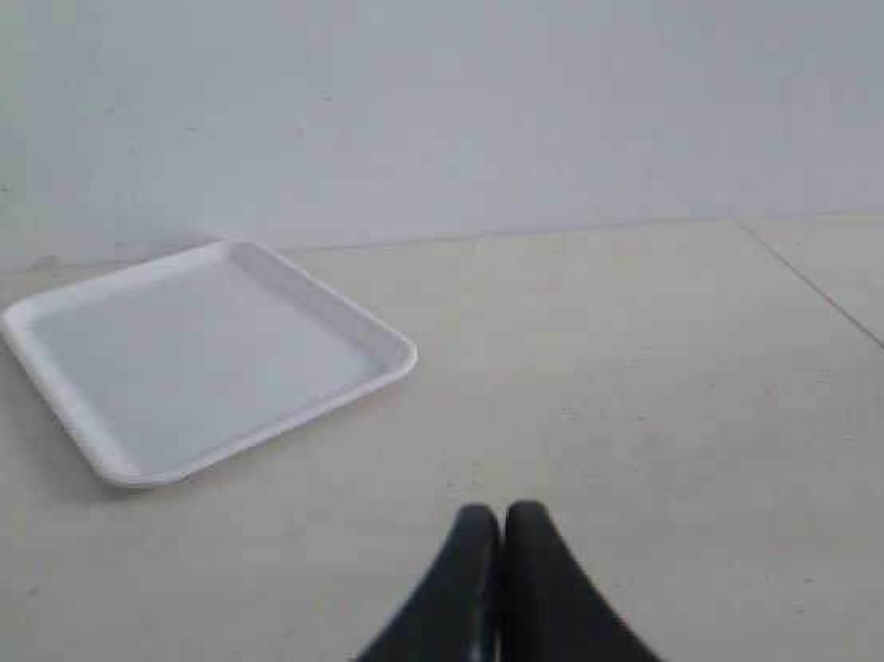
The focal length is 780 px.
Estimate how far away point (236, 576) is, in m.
0.362
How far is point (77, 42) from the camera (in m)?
0.552
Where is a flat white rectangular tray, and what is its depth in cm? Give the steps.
Position in the image: (193, 358)
Edge pixels: (52, 411), (327, 287)
Size in pixels = √((327 - 52)² + (411 - 287)²) = 302 px
Physical size ≈ 19.7 cm
Depth = focal length × physical size / size in pixels = 780 × 19.7 / 302 = 50.9 cm
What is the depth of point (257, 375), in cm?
49.9
